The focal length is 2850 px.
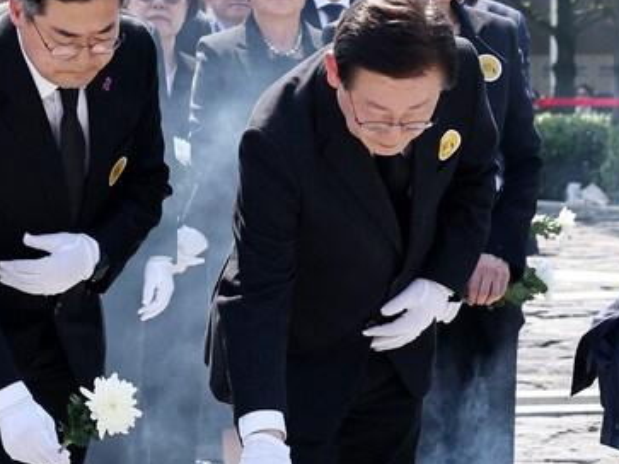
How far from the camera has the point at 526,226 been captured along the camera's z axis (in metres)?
6.97

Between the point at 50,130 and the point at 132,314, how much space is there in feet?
10.8

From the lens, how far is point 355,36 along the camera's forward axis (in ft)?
19.1

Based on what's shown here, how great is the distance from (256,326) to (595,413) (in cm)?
771

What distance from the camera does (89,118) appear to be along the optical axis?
5898 mm

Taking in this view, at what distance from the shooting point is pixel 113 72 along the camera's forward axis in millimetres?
5932

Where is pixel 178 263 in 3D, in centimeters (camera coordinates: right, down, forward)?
(-40, 10, 861)

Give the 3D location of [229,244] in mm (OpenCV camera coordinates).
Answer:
(-264, 42, 9393)

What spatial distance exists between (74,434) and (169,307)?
370 cm

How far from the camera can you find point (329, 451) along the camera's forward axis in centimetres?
613

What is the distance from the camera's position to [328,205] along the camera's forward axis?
603 centimetres

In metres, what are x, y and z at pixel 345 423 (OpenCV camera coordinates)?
(0.08, 0.42, 6.30)

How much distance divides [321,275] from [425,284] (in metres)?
0.25

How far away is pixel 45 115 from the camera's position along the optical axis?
581cm

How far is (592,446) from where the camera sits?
12391mm

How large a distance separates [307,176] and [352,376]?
47 centimetres

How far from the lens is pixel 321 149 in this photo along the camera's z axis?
19.8 feet
